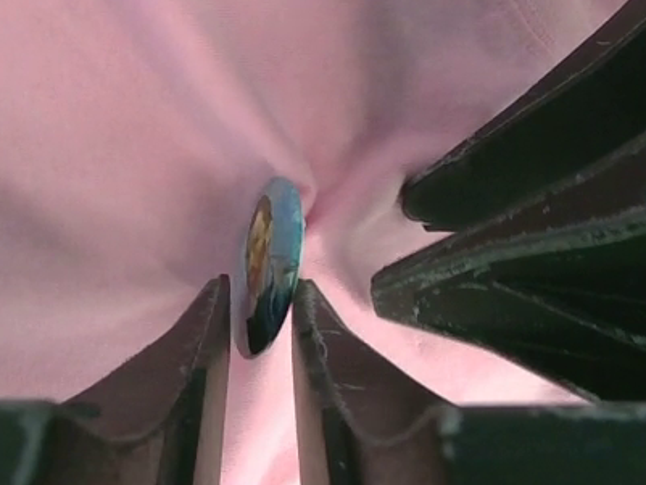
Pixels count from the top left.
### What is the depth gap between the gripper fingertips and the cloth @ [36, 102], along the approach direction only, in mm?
29 mm

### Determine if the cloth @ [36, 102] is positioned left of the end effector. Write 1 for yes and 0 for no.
1

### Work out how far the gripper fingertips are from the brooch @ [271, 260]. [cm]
1.1 cm

